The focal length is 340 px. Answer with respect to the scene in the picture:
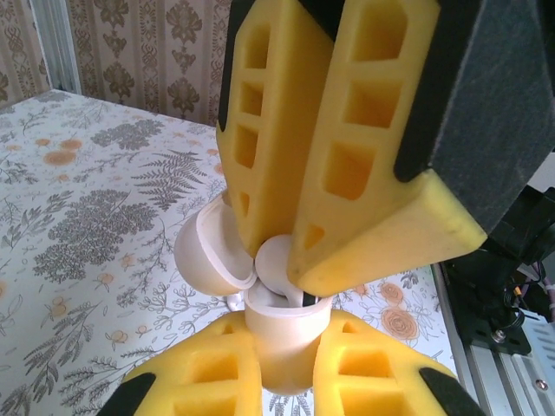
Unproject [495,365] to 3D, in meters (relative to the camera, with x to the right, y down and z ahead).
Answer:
(0.215, 0.157, 0.334)

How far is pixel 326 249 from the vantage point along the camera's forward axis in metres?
0.062

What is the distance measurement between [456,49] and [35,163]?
553mm

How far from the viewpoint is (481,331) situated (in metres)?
0.353

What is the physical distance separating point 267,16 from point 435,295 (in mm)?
396

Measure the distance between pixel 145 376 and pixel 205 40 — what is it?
0.665 m

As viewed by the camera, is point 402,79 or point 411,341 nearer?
point 402,79

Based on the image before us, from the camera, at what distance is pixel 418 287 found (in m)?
0.399

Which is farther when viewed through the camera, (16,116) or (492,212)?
(16,116)

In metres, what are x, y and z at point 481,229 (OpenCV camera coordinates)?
(0.039, 0.004, 0.064)

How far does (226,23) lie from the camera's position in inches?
23.51

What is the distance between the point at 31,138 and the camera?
1.666 ft

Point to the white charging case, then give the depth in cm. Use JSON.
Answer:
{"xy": [279, 346], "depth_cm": 7.5}

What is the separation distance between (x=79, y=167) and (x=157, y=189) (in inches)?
4.61

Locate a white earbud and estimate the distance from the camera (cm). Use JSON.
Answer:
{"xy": [277, 263], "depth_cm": 7.9}

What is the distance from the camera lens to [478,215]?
0.061 metres

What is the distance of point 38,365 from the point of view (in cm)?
26.0

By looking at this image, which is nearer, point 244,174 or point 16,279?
point 244,174

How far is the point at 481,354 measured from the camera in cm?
34.0
